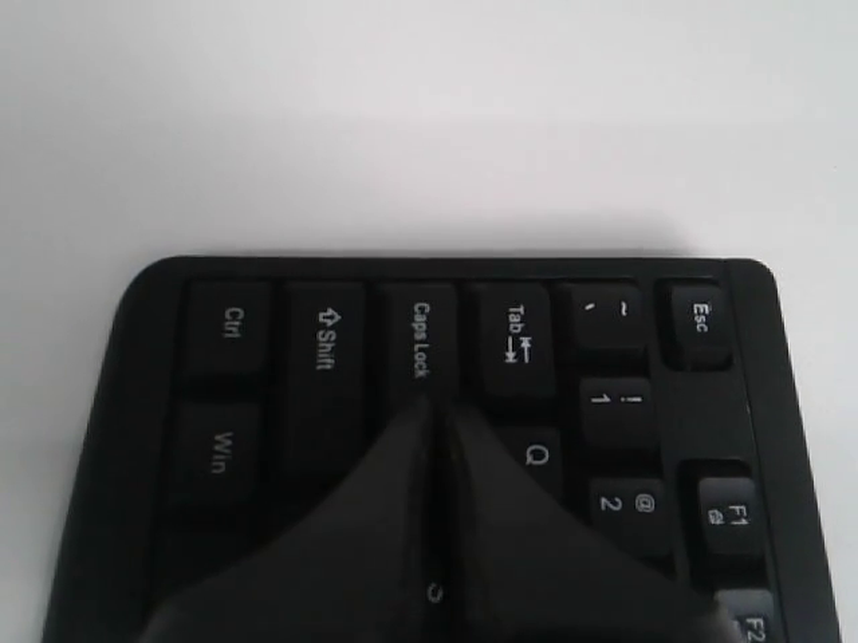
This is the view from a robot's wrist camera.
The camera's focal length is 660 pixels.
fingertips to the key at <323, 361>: 3.1 cm
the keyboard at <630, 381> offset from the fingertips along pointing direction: 1.5 cm
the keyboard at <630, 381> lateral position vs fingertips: Right 3.8 cm
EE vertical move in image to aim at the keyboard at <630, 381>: Up
